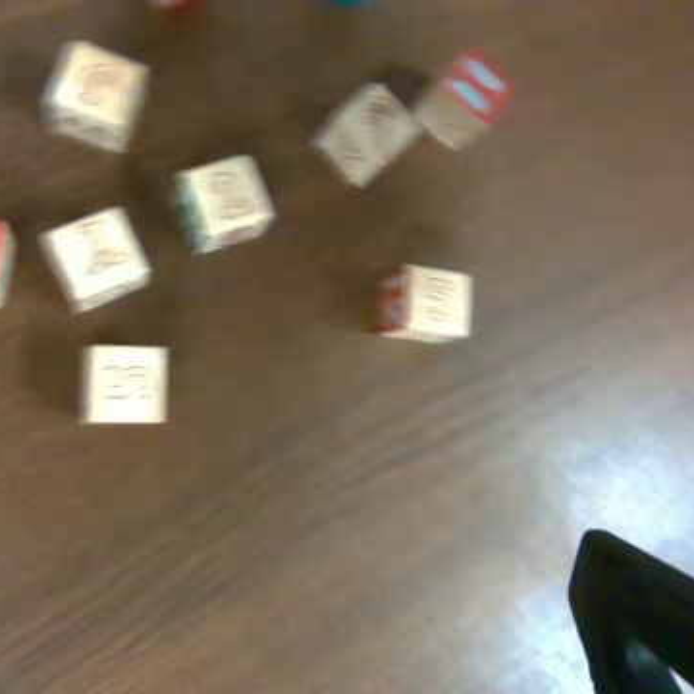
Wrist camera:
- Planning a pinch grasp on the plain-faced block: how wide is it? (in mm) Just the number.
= 34
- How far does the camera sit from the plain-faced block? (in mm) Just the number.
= 249
